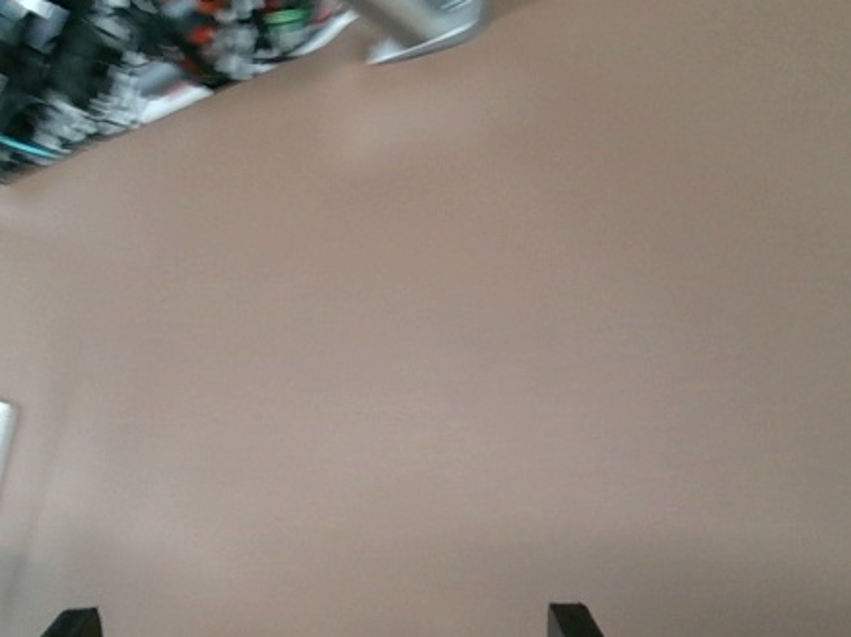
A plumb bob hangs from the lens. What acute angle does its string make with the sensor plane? Approximately 44°.
